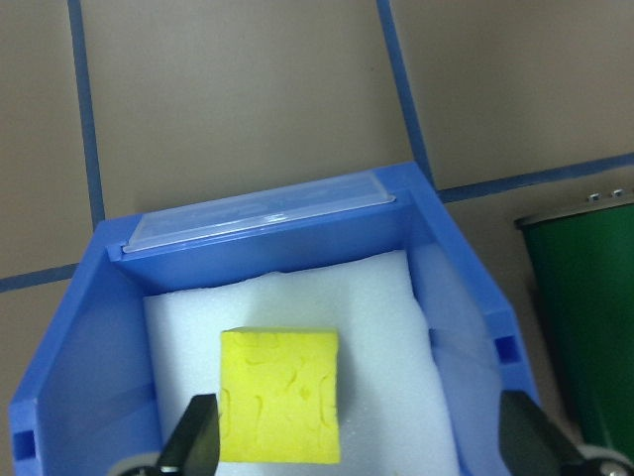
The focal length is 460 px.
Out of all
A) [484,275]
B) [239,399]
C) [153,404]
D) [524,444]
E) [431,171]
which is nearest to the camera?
[524,444]

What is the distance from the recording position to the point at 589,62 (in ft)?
1.099

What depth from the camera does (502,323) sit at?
0.570ft

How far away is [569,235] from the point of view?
245 mm

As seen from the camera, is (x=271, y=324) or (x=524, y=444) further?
(x=271, y=324)

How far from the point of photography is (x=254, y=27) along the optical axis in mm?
350

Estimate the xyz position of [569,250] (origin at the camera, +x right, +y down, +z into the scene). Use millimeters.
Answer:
(132, 6, 244)

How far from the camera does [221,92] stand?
34.2 cm

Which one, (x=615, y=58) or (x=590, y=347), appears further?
(x=615, y=58)

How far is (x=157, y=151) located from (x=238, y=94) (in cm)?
7.3

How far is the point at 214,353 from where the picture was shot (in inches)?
10.94

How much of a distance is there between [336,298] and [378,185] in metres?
0.074

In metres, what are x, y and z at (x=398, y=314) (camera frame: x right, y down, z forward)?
(0.047, 0.046, 0.278)

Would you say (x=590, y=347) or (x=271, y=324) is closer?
(x=590, y=347)

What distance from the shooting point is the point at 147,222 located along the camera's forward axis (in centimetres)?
26.9

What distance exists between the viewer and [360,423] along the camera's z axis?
268 millimetres

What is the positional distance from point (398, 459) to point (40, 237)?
28.5cm

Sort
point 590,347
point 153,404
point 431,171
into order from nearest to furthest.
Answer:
point 590,347
point 153,404
point 431,171

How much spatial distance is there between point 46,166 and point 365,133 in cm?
23.6

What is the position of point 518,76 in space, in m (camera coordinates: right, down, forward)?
(0.145, -0.118, 0.335)

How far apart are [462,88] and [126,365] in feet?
0.945

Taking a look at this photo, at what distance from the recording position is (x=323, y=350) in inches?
8.62

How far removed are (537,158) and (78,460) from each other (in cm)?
32.5
